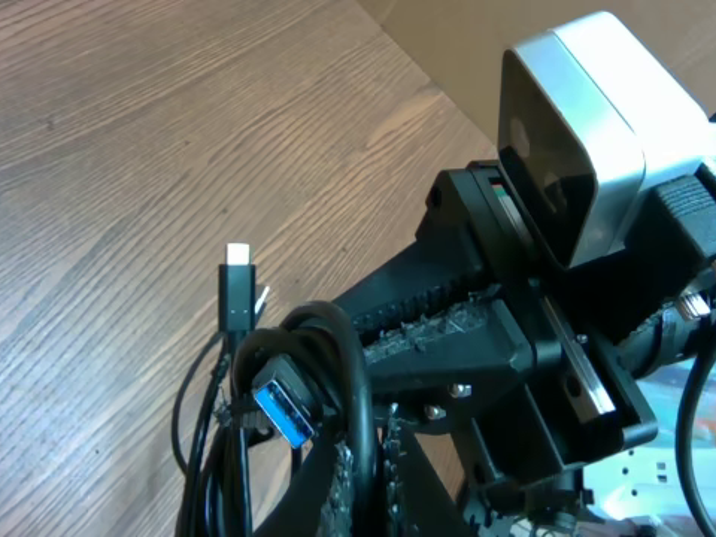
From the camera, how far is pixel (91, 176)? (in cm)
50.4 centimeters

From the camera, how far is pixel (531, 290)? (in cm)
14.0 centimeters

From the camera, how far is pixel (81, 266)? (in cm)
46.7 centimeters

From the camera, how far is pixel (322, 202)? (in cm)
64.3 centimeters

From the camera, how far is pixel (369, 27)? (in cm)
84.4 centimeters

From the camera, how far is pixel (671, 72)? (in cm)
68.0 centimeters

